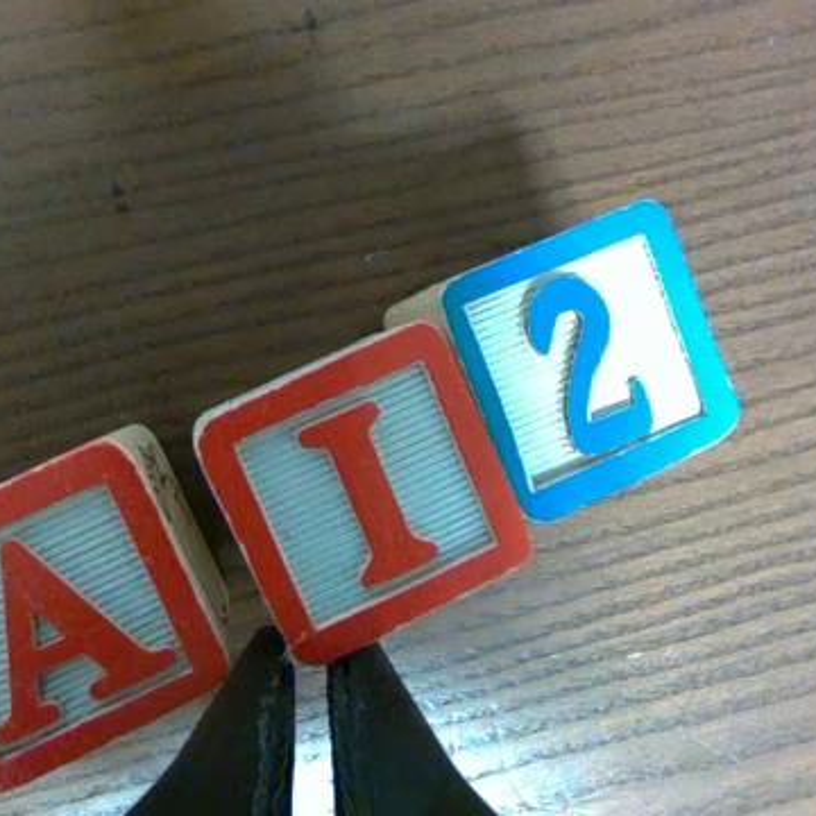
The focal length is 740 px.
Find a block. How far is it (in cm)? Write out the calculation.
Pixel: (53, 590)
Endpoints: (1, 486), (120, 736)
Apparent span = √((120 − 1)² + (736 − 486)²) = 277 px
Physical span ≈ 2.9 cm
Depth = focal length × physical span ÷ apparent span = 740 × 2.9 ÷ 277 = 7.7 cm
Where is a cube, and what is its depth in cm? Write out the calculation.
Pixel: (576, 320)
Endpoints: (519, 251), (622, 488)
Apparent span = √((622 − 519)² + (488 − 251)²) = 258 px
Physical span ≈ 3.0 cm
Depth = focal length × physical span ÷ apparent span = 740 × 3.0 ÷ 258 = 8.6 cm
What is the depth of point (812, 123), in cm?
12.0
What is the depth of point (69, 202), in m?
0.105
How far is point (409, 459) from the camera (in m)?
0.078
